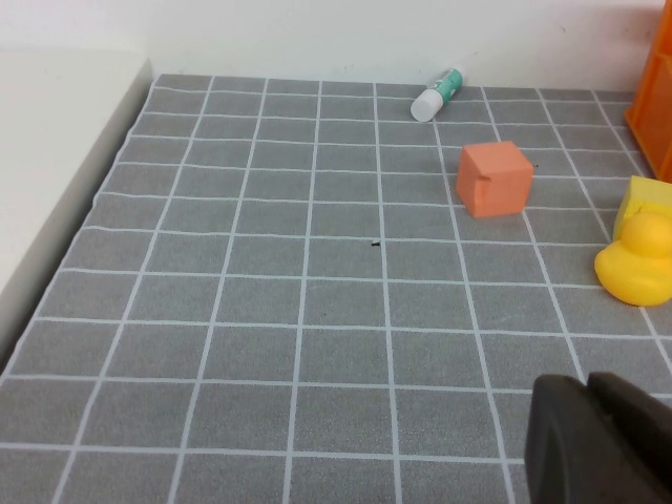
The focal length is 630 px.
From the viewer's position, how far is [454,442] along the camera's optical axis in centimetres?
30.9

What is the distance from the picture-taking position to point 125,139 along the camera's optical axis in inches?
20.84

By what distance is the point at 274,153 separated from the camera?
1.687 feet

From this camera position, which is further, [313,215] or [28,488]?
[313,215]

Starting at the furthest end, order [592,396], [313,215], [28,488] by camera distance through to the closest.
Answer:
1. [313,215]
2. [28,488]
3. [592,396]

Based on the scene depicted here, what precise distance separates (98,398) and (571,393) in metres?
0.278

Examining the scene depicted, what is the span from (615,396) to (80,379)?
0.296 meters

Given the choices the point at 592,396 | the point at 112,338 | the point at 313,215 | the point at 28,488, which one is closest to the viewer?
the point at 592,396

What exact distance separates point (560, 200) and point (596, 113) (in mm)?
156

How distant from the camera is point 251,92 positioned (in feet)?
1.957

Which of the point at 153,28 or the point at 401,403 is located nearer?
the point at 401,403

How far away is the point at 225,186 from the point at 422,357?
21.1 cm

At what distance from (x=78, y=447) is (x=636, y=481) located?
28.3cm

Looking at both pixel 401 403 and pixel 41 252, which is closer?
pixel 401 403

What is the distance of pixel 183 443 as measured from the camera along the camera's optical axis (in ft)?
1.004

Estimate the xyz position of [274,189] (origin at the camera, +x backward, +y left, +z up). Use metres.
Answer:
(-0.474, 0.043, 0.053)

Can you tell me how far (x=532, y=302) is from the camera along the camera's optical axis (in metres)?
0.384

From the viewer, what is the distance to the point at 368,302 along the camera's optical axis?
382mm

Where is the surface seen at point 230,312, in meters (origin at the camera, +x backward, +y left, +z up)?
(-0.374, 0.060, -0.031)

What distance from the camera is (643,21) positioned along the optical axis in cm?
57.3

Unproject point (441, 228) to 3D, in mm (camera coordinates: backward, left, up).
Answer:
(-440, -76, 22)

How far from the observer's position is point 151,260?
0.409 metres

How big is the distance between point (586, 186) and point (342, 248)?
0.202m
